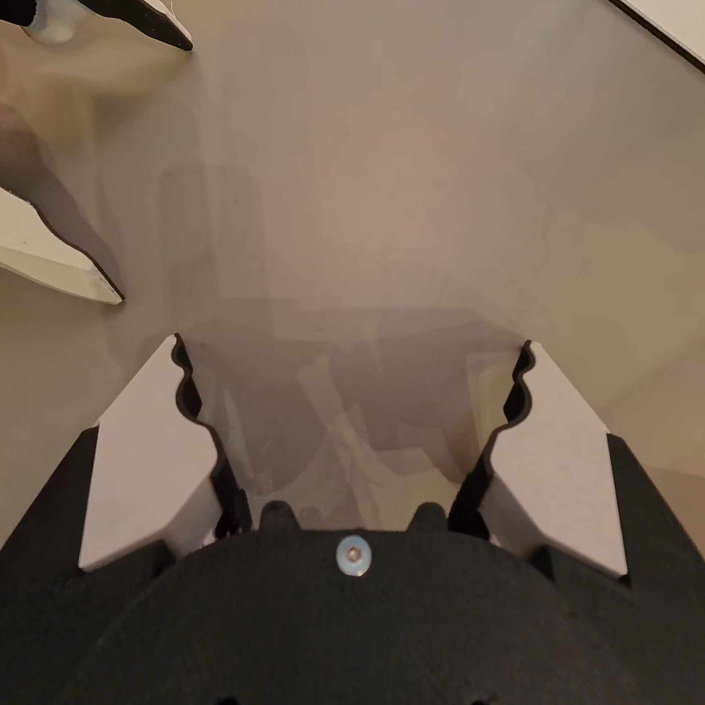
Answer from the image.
Out of the point at (241, 16) and the point at (32, 245), which is closer in?
The point at (32, 245)
Out of the point at (390, 18) and the point at (195, 540), which is closer in?
The point at (195, 540)
Out of the point at (261, 32) and the point at (534, 455), which is closer in?
The point at (534, 455)
Distance of the point at (185, 43) from the lens, in centimeters?
16.0 centimetres
How far off is the point at (390, 18) from the point at (261, 32), in centimeters?
7.5 centimetres
